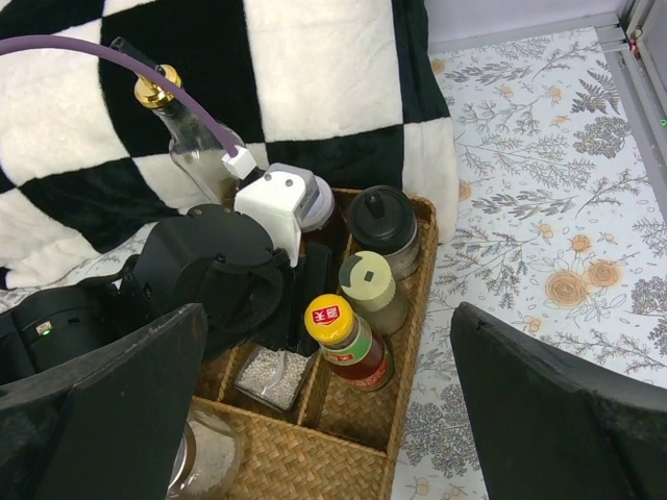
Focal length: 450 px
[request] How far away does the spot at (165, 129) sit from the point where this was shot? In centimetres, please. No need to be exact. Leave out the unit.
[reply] 46
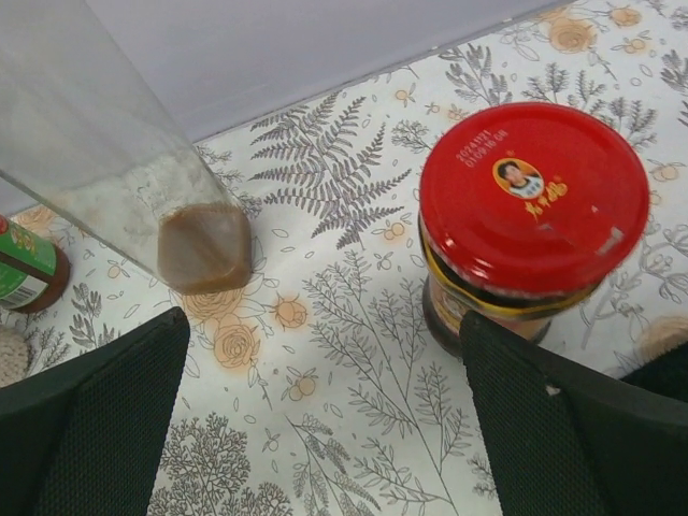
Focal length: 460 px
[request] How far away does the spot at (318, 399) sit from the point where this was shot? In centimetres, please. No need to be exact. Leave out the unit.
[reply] 26
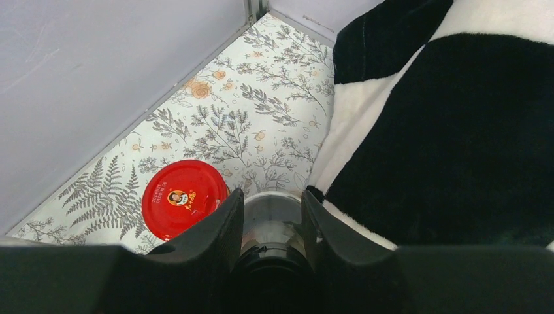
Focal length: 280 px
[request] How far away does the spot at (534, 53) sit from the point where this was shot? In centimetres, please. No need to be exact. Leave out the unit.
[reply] 18
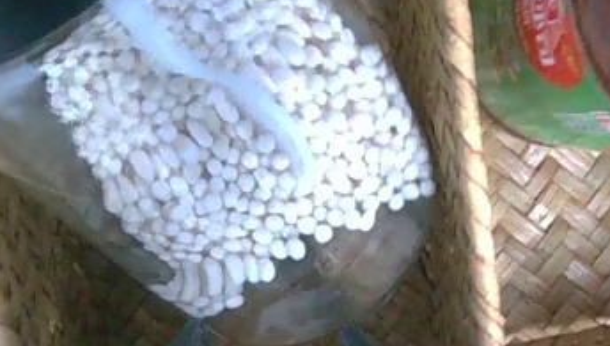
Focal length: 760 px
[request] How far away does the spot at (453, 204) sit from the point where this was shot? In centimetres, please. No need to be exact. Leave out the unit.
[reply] 15
